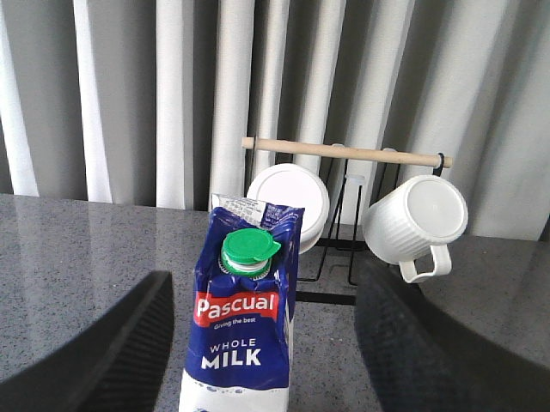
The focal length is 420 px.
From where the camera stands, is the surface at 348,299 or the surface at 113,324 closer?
The surface at 113,324 is closest.
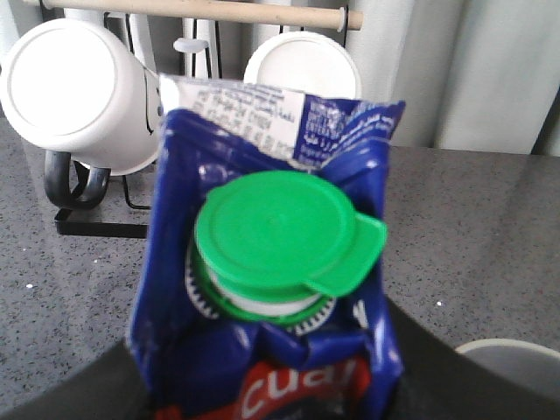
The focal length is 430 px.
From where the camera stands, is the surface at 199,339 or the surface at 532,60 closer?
The surface at 199,339 is closest.
